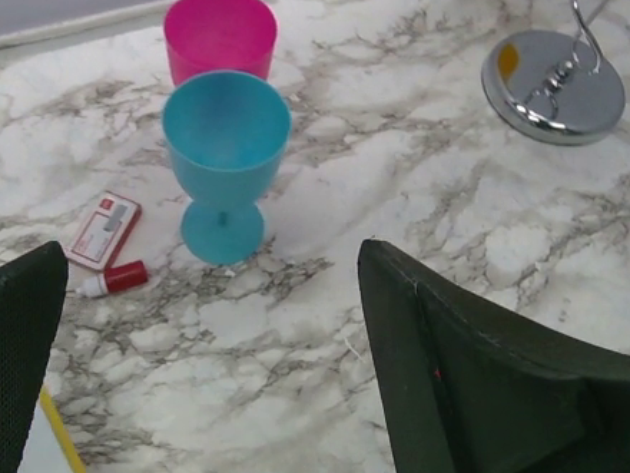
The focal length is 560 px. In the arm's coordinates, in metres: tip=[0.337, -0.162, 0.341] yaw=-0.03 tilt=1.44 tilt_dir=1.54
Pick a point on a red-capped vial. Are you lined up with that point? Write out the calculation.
Red-capped vial: pixel (131, 275)
Spot straight below the gripper: (213, 437)
Offset right in the picture ≈ -0.072 m
Offset up in the picture ≈ 0.121 m
Picture right, in the arm's axes = (cos(yaw), sin(yaw)) = (cos(-0.03), sin(-0.03)) = (1.000, -0.030)
Picture up, in the arm's axes = (-sin(yaw), cos(yaw)) = (0.030, 1.000)
Move = offset right * picture right + offset up * picture up = -0.072 * (1.000, -0.030) + 0.121 * (0.030, 1.000) = (-0.068, 0.123) m
New position = tip + move = (0.337, -0.162) + (-0.068, 0.123) = (0.269, -0.039) m
Distance to move = sqrt((-0.068)^2 + 0.123^2) = 0.141 m
Lined up (within 0.02 m)? 0.141 >= 0.02, so no
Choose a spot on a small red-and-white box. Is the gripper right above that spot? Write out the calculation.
Small red-and-white box: pixel (106, 230)
Spot straight below the gripper: (213, 437)
Offset right in the picture ≈ -0.096 m
Offset up in the picture ≈ 0.163 m
Picture right, in the arm's axes = (cos(yaw), sin(yaw)) = (cos(-0.03), sin(-0.03)) = (1.000, -0.030)
Picture up, in the arm's axes = (-sin(yaw), cos(yaw)) = (0.030, 1.000)
Move = offset right * picture right + offset up * picture up = -0.096 * (1.000, -0.030) + 0.163 * (0.030, 1.000) = (-0.091, 0.166) m
New position = tip + move = (0.337, -0.162) + (-0.091, 0.166) = (0.246, 0.004) m
Distance to move = sqrt((-0.091)^2 + 0.166^2) = 0.189 m
Lined up (within 0.02 m)? 0.189 >= 0.02, so no
